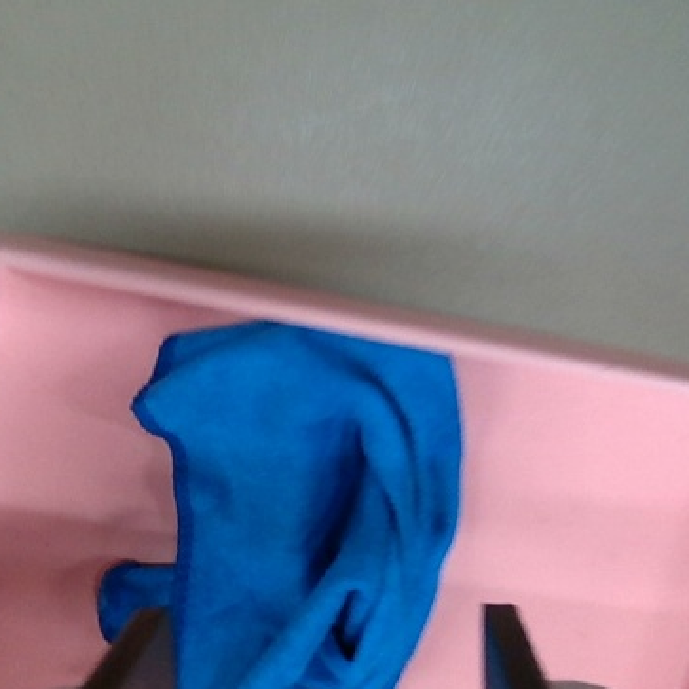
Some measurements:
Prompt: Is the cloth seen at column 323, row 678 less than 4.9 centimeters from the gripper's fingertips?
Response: no

